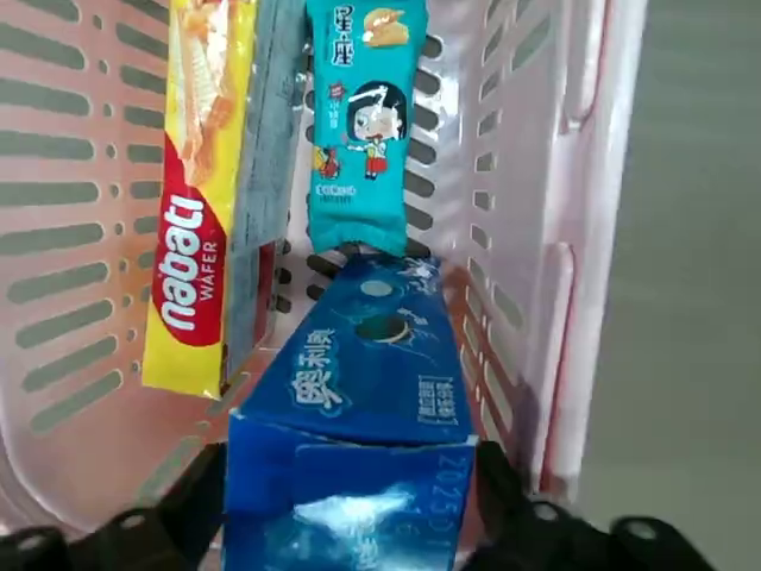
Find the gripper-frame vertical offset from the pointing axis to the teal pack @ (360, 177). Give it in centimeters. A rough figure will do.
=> up: 10 centimeters
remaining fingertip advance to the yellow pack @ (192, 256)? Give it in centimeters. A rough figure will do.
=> approximately 3 centimeters
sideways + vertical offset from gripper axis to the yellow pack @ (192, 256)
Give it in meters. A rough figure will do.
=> left: 0.07 meters; up: 0.06 meters
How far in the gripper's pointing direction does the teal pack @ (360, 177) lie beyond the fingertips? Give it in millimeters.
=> approximately 83 millimeters
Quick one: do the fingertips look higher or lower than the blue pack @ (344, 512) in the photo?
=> higher
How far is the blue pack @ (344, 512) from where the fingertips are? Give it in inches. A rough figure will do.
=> approximately 2 inches
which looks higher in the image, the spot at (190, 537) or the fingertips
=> the fingertips
